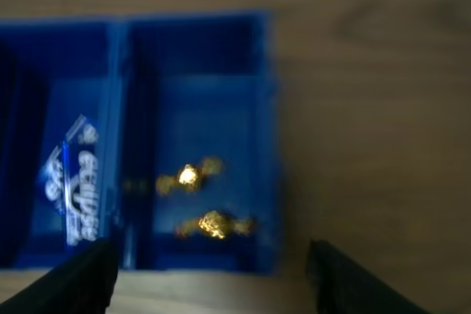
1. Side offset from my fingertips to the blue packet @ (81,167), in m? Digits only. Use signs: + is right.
-0.099
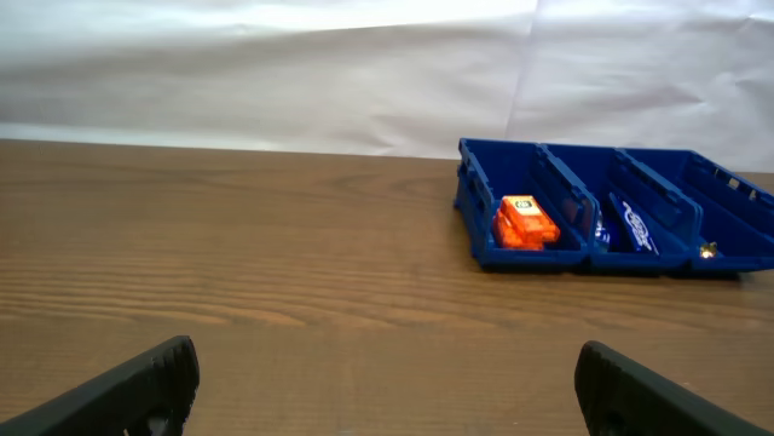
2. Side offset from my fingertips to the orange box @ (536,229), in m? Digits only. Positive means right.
0.135
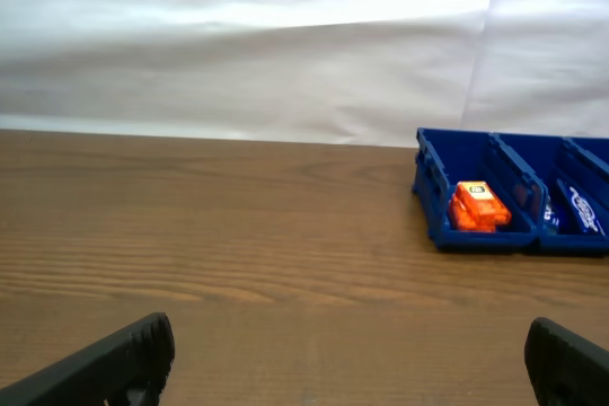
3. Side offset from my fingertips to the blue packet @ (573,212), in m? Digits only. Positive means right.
0.235
